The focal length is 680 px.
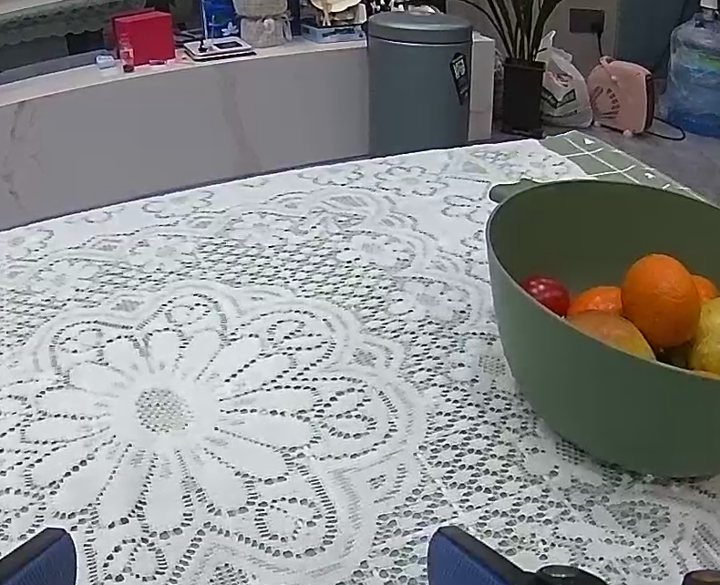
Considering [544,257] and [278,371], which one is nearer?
[278,371]

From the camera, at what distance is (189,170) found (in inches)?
63.84

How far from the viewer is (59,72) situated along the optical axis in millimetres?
1554

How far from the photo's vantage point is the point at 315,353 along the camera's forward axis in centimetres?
38.0

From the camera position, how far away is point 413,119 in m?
1.582

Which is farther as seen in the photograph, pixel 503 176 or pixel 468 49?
pixel 468 49

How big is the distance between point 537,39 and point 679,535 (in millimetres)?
1931

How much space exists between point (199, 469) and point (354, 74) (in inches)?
60.03

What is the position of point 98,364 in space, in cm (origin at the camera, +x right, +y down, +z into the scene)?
(-14.8, 4.0, 36.5)

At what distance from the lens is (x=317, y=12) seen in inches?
68.43

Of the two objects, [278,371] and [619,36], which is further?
[619,36]

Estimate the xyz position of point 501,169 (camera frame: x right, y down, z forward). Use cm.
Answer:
(13.5, -11.7, 62.8)

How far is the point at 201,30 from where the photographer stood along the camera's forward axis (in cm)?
174.0

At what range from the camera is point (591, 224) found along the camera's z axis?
40.2 cm

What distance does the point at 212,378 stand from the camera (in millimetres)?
360

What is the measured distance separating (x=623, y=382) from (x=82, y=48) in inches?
68.74

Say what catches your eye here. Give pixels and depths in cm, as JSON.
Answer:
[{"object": "bowl", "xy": [657, 405], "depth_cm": 25.2}]

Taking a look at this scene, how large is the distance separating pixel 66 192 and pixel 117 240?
1.136 m
